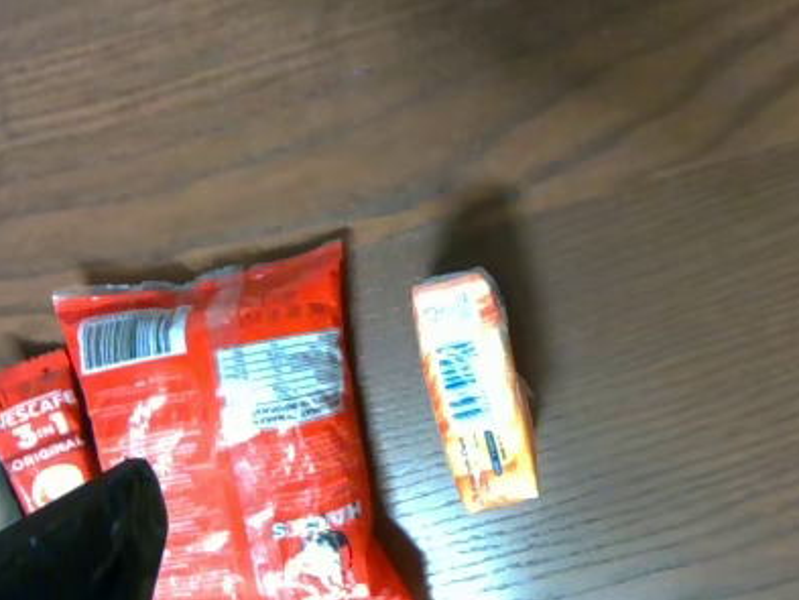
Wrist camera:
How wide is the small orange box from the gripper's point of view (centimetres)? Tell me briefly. Just about 2.9cm.
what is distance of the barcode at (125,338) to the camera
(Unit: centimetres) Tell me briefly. Roughly 23.8cm.
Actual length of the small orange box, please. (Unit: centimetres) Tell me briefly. I'd say 7.6cm.
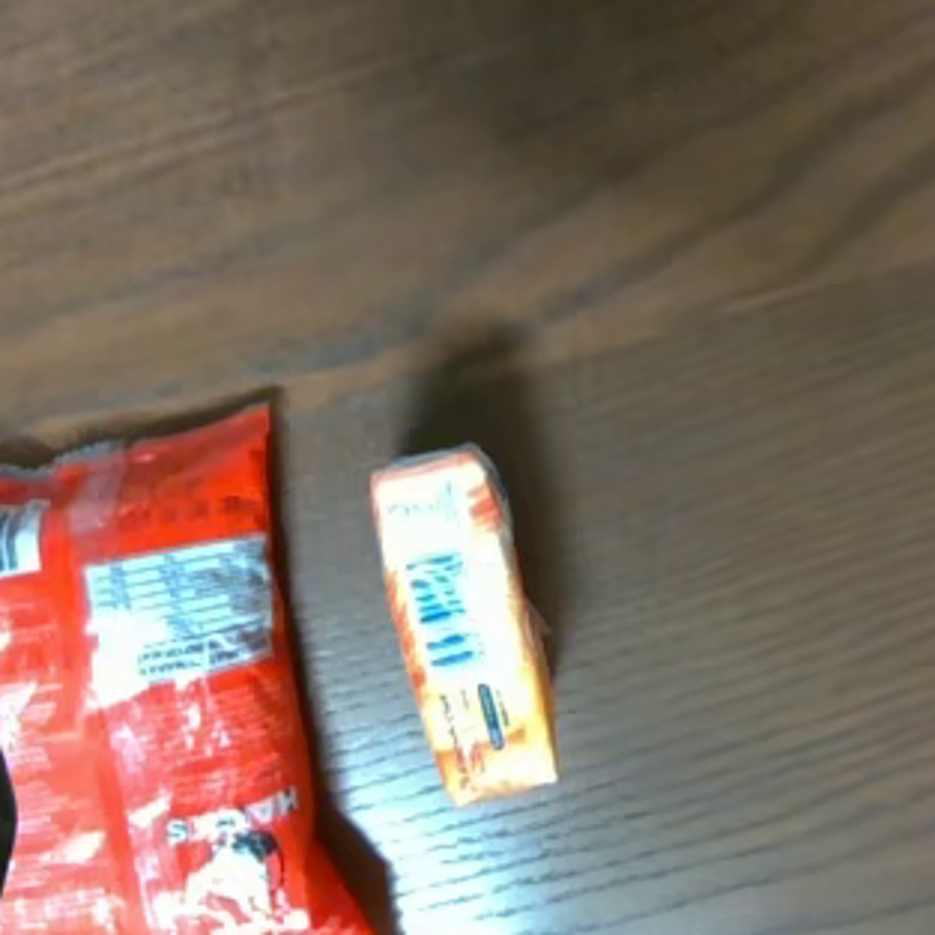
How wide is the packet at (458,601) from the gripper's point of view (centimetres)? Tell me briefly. Just about 2.8cm.
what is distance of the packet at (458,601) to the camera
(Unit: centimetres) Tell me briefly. Roughly 20.8cm.
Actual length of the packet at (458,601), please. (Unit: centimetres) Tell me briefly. I'd say 7.6cm.
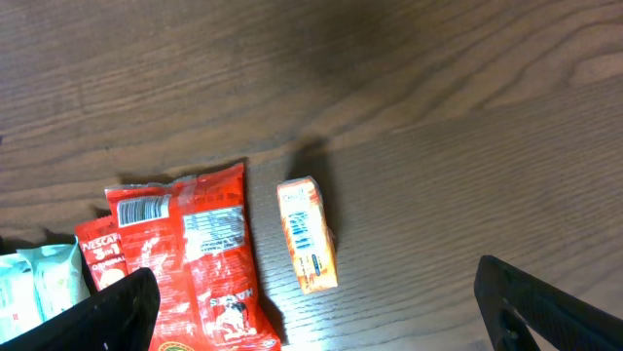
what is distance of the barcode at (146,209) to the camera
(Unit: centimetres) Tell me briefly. Roughly 23.6cm.
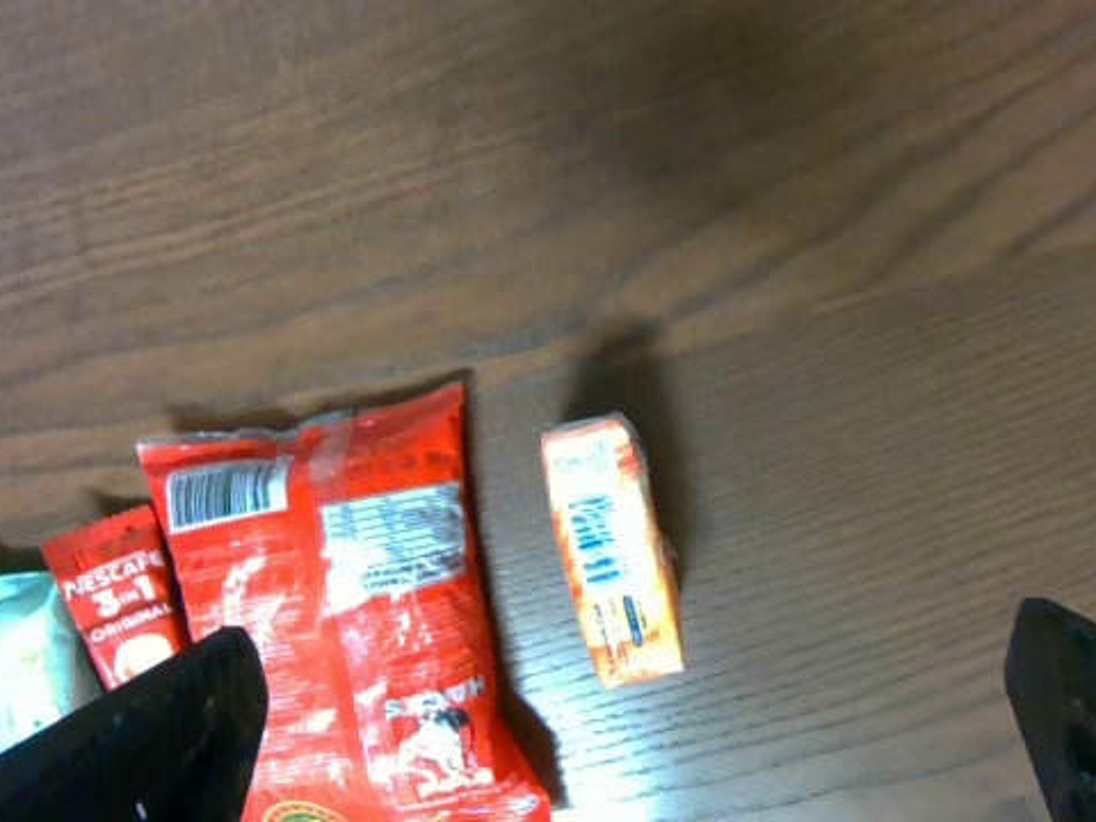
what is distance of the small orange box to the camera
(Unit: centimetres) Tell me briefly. Roughly 20.7cm.
